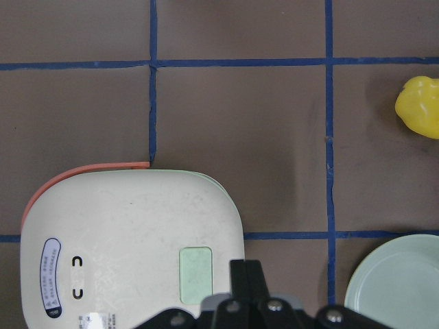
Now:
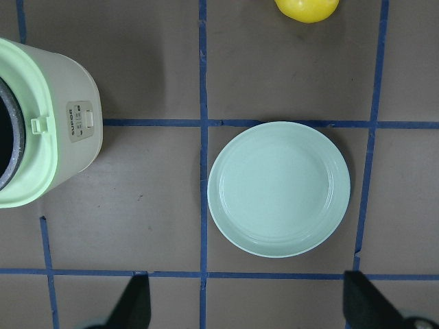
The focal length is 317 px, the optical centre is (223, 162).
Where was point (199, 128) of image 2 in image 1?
[326, 240]
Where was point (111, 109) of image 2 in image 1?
hidden
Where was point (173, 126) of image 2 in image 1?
[299, 239]
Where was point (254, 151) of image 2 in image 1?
[388, 264]
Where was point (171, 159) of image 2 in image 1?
[297, 274]
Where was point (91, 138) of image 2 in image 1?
hidden
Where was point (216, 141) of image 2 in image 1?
[344, 254]
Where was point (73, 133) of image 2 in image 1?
hidden
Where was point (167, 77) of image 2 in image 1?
[295, 190]
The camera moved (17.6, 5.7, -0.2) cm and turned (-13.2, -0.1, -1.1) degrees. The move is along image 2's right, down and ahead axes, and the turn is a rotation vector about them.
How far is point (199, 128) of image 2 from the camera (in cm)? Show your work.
Match in image 1: (326, 240)
Lens distortion: small
Corrected for the turn = (326, 240) rotated by (13.2, 0.1, 1.1) degrees = (323, 167)
Disparity in x = 323 - 199 = 124 px
Pixels from centre = 323 - 223 = 100 px
Depth = (focal length * move right - pixels from centre * move ahead) / disparity = (317 * 17.6 - 100 * (-0.2)) / 124 = (5579.2 - (-20)) / 124 = 5599.2 / 124 = 45.2 cm
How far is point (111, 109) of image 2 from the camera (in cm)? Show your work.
Match in image 1: hidden, so can't triangulate
Depth by eye ≈ 44.6 cm
